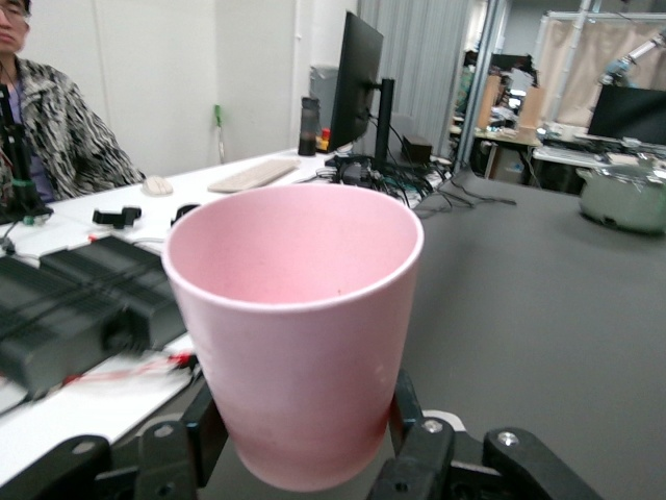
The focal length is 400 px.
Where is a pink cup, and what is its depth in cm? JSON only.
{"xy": [292, 278], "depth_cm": 15.4}
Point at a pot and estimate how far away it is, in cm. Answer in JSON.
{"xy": [622, 197], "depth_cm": 108.0}
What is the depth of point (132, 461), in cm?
10.7
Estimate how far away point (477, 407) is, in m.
0.457
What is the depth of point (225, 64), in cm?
256.6
